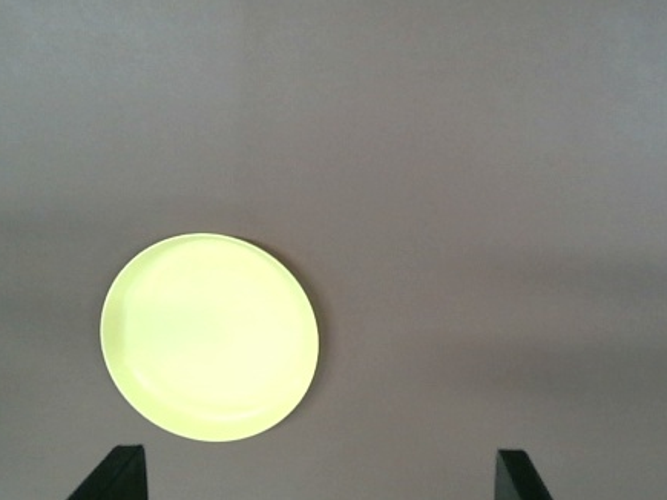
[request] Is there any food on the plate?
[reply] No, there is none.
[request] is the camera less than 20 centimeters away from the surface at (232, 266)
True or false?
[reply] False
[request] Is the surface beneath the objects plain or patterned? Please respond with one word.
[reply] Plain
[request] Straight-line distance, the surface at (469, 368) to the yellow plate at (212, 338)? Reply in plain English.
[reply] The estimated distance from the yellow plate at (212, 338) to the surface at (469, 368) is 22.4 centimeters.
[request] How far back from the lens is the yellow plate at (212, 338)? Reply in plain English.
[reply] The yellow plate at (212, 338) sits 51.9 centimeters from the camera.
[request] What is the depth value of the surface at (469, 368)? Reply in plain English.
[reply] Measured from the camera, the surface at (469, 368) is 51.0 centimeters away.
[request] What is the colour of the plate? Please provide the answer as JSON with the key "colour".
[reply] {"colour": "yellow-green"}
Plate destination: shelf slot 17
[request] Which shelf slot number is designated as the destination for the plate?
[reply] The plate is designated for shelf slot 17.
